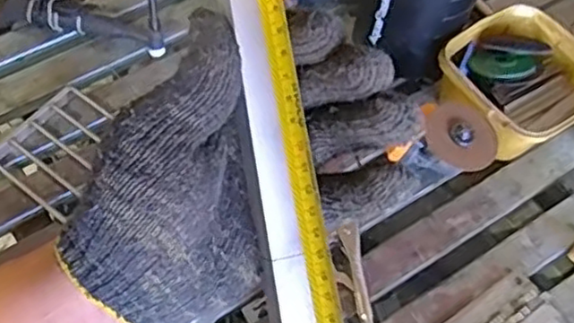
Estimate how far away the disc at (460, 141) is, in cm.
78.1
